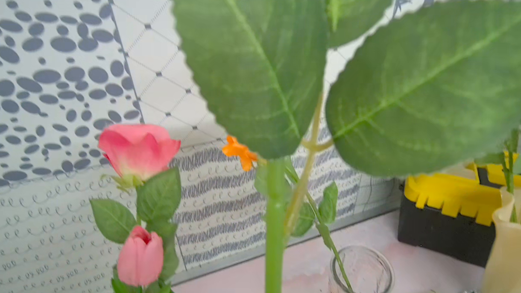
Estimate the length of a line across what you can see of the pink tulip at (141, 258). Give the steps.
Real size ≈ 3.7 cm
Edge pixels: (121, 249), (161, 268)
Size in pixels = √((161 − 121)² + (268 − 249)²) = 44 px
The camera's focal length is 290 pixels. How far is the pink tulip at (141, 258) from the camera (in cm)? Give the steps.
Distance from the camera = focal length × real size ÷ size in pixels = 290 × 3.7 ÷ 44 = 24.4 cm
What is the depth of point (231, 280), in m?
0.572
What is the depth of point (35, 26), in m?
0.317
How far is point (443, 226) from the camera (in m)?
0.556
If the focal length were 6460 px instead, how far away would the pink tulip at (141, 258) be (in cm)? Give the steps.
Distance from the camera = focal length × real size ÷ size in pixels = 6460 × 3.7 ÷ 44 = 543.2 cm
